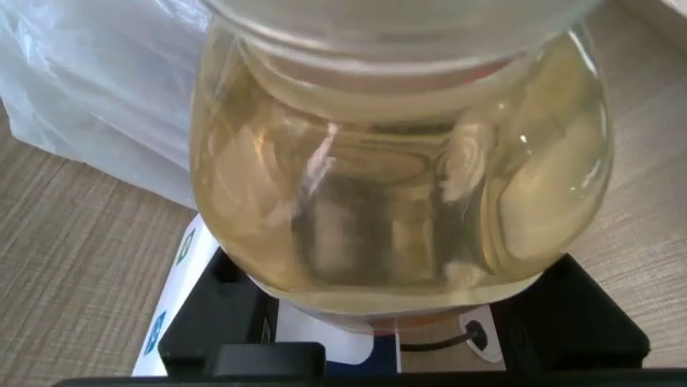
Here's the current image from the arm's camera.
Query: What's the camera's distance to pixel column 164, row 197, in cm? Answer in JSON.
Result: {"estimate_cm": 20.3}
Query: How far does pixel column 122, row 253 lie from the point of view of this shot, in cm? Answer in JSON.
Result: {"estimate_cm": 17.6}
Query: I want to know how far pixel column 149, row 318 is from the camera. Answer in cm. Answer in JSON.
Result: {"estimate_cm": 16.7}
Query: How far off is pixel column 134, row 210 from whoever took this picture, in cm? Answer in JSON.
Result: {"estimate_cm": 19.0}
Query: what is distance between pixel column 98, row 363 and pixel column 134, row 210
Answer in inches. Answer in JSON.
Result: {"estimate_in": 3.0}
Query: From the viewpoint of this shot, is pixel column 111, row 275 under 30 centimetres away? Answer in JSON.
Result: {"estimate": true}
